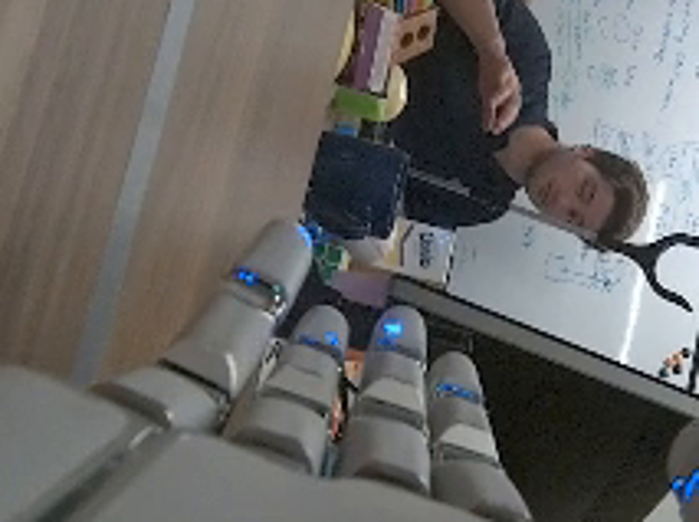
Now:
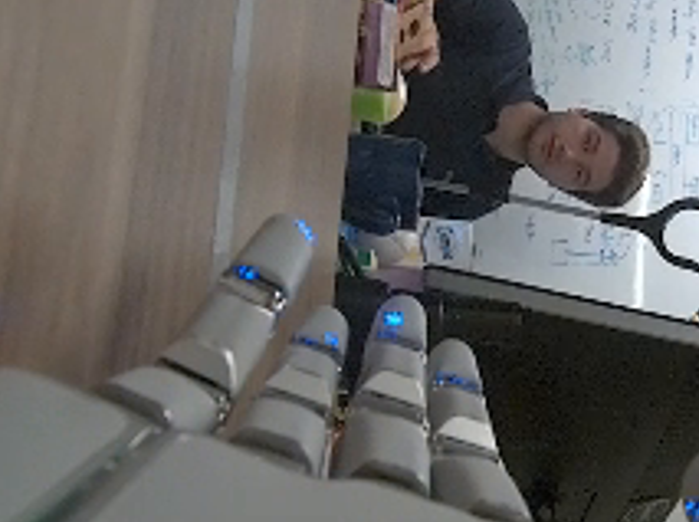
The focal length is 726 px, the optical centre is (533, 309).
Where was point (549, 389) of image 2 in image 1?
[501, 416]
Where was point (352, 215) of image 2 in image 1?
[325, 218]
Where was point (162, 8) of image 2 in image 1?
[45, 45]
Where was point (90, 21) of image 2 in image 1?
out of view
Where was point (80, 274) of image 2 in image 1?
out of view
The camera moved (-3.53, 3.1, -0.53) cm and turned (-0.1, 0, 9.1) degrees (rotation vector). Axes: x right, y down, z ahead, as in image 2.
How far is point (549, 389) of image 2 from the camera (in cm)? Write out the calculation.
Match in image 1: (501, 416)
Lens distortion: small, but non-square pixels can throw off triangulation
Depth by eye ≈ 80.9 cm
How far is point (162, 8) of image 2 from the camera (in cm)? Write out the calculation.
Match in image 1: (45, 45)
Lens distortion: small, but non-square pixels can throw off triangulation
Depth by eye ≈ 19.0 cm
